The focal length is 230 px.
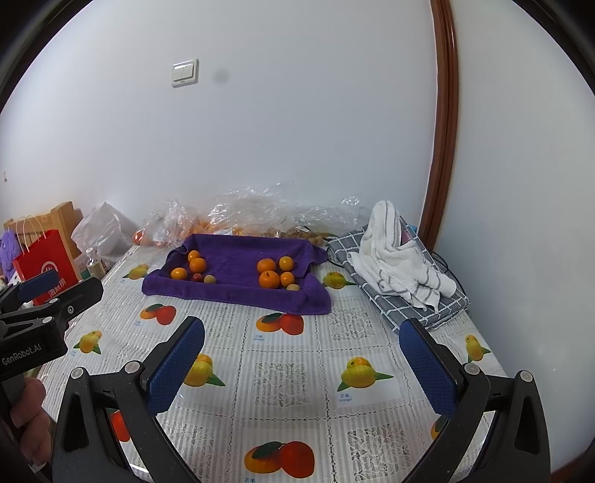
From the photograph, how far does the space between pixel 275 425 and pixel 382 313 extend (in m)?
0.274

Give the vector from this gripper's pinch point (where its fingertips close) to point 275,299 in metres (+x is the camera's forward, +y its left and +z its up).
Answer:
(0.285, 0.050, -0.049)

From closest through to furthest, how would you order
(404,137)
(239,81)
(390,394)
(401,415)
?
(401,415) < (390,394) < (239,81) < (404,137)

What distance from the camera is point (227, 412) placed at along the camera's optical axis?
236 millimetres

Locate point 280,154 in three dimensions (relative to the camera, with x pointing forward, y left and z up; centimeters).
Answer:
(61.0, 6.3, 28.3)

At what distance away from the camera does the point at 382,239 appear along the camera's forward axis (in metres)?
0.471

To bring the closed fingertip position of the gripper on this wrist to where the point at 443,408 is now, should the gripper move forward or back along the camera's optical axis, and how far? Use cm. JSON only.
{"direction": "back", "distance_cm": 7.1}

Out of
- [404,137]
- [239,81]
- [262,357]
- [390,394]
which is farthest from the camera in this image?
[404,137]

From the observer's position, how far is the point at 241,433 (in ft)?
0.695

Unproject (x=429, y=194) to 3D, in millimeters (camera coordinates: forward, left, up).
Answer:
(652, -416, 192)

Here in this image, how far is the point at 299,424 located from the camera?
231 mm

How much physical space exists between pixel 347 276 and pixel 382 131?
43.7cm

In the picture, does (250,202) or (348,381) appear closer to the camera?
(348,381)

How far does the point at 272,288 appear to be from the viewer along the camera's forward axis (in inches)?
16.35

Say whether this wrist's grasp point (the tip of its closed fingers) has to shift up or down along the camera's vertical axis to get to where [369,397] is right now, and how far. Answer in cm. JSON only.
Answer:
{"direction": "down", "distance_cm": 16.6}

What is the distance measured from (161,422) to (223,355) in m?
0.152

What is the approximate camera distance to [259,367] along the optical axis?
30.8cm

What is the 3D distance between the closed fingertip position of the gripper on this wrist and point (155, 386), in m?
0.089

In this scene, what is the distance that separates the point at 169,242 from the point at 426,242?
2.666 feet

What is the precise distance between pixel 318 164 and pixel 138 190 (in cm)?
62.1

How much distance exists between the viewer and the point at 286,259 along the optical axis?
50.8 cm

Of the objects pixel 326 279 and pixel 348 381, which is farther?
pixel 326 279

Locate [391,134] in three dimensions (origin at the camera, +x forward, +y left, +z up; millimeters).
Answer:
(579, -266, 354)

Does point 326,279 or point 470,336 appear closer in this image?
point 470,336

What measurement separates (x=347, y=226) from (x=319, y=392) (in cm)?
44.5

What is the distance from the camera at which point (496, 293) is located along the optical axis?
15.57 inches

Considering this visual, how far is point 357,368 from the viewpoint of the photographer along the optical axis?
31.1 cm
